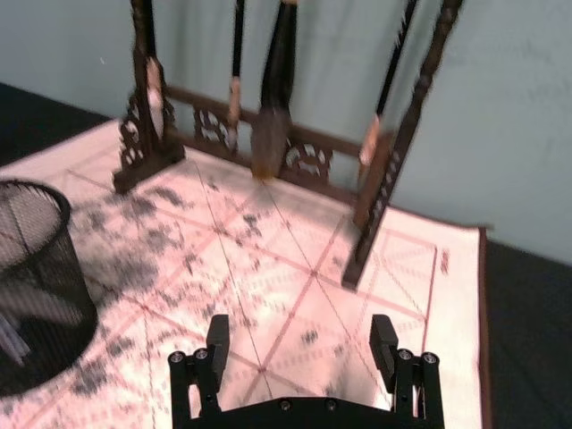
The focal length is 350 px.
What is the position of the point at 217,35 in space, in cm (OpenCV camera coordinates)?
(-7.7, -20.0, 38.6)

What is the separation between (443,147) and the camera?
1.174 ft

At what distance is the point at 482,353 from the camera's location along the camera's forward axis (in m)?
0.278

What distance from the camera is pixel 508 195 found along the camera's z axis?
35.3 centimetres

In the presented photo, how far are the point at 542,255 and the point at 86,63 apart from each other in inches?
23.33

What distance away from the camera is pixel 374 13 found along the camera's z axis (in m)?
0.326

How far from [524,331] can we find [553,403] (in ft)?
0.198

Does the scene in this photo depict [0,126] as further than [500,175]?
Yes

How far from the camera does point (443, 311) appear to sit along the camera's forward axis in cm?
29.8

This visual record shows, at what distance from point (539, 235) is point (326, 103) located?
0.266m

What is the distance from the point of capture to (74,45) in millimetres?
447

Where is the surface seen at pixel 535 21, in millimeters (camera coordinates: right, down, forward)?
(204, -159, 285)

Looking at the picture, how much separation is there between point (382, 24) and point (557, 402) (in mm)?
347

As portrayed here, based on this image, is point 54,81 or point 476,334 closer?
point 476,334

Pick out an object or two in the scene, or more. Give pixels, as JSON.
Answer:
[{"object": "holder", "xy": [36, 285]}]

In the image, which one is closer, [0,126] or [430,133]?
[430,133]

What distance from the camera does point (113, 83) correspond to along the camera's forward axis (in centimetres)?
46.8

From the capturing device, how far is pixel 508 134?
1.079ft
